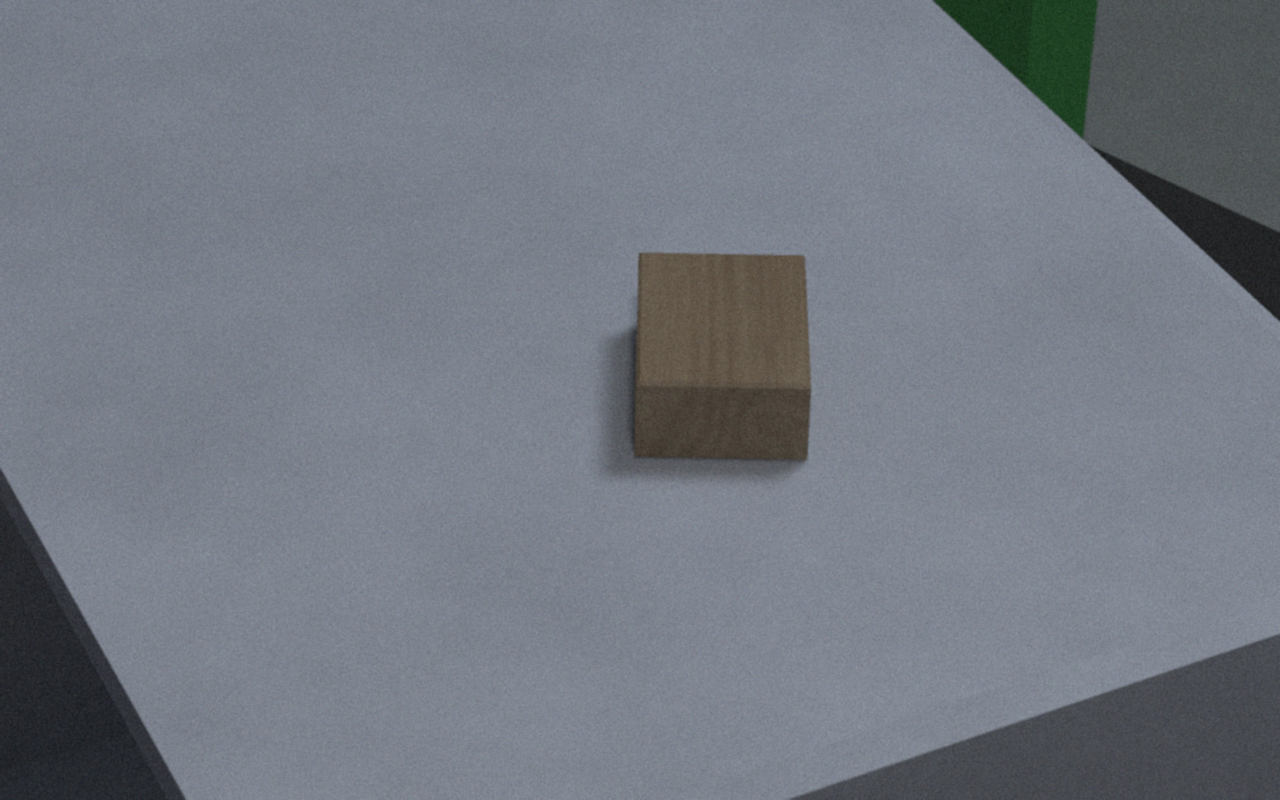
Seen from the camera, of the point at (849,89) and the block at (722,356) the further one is the point at (849,89).
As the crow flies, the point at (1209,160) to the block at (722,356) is 77.1 inches.
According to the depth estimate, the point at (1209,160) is 101.9 inches from the camera.
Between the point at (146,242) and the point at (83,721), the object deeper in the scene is the point at (83,721).
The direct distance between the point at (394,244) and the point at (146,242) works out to 2.1 inches.
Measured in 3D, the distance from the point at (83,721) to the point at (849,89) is 12.0 inches.
